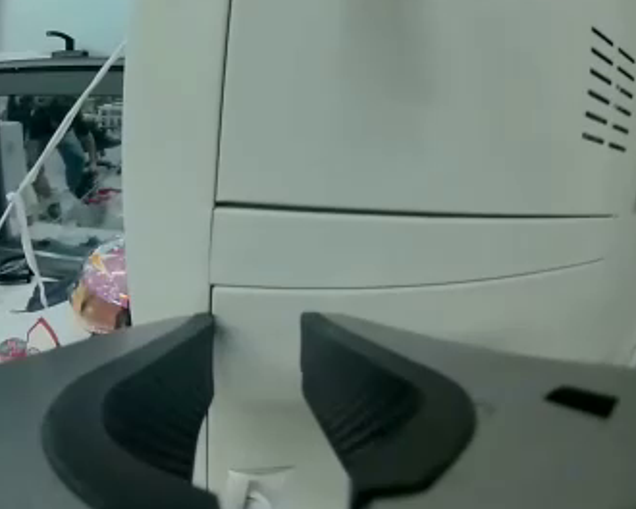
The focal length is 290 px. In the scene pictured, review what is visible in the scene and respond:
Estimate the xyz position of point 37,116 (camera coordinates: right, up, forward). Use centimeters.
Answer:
(-100.9, 44.0, 66.7)

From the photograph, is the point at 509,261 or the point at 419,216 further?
the point at 509,261

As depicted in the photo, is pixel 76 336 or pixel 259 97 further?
pixel 76 336

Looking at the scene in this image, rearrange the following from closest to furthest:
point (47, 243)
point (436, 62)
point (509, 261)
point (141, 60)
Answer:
point (141, 60) < point (436, 62) < point (509, 261) < point (47, 243)

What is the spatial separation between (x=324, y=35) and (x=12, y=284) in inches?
45.39

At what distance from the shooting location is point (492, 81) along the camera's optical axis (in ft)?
0.323

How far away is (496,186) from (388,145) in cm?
5.9

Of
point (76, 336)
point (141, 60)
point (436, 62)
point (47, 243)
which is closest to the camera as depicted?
point (141, 60)

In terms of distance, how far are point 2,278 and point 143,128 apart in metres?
1.127

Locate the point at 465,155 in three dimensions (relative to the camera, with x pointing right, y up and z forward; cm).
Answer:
(6.2, 3.8, 11.3)

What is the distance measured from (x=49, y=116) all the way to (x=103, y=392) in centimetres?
121.2

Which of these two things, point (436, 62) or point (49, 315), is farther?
point (49, 315)

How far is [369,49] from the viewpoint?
0.076 m

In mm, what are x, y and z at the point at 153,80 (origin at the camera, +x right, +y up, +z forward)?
(-46, 48, 64)

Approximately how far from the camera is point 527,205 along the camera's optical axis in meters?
0.127

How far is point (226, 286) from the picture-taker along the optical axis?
109 mm

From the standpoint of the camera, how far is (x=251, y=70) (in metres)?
0.070

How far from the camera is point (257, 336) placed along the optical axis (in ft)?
0.378

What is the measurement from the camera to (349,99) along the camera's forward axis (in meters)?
0.082

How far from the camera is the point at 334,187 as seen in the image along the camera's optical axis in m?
0.095

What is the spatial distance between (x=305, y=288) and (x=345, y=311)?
2.1 centimetres

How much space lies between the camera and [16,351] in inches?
16.28

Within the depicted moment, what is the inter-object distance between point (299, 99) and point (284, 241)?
4.7cm
